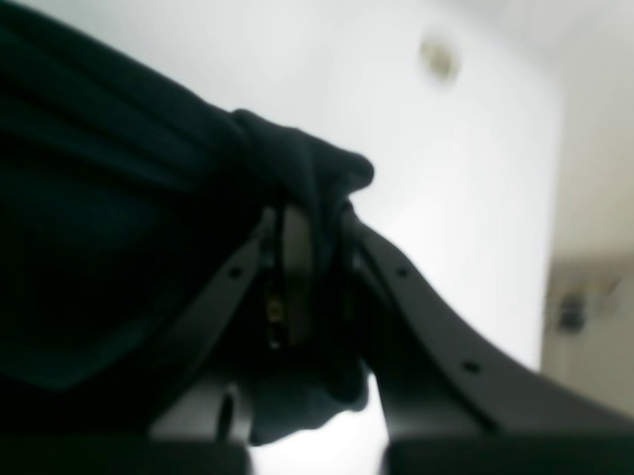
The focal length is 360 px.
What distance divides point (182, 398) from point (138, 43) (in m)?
0.380

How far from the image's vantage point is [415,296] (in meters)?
0.074

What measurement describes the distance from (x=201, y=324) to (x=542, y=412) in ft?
0.183

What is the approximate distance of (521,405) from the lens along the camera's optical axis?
0.049 metres

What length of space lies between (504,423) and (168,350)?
0.169 feet

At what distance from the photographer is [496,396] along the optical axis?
0.050 m

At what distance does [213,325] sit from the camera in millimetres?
68

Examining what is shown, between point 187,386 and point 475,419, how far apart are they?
0.136ft

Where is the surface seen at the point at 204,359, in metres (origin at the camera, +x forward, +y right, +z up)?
(0.060, -0.019, -0.020)

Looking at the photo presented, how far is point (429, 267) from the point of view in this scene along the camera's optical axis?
0.419 metres

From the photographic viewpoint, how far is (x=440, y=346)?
0.060m

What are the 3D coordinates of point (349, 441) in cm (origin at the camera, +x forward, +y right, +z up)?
(34.0, 3.0, -19.2)

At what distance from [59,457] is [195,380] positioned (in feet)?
0.068

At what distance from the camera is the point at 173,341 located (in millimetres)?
63

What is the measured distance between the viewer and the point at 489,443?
37 millimetres

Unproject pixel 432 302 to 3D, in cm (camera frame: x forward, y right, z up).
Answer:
(7.2, 2.3, -1.3)

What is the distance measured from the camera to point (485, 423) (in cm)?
4.7
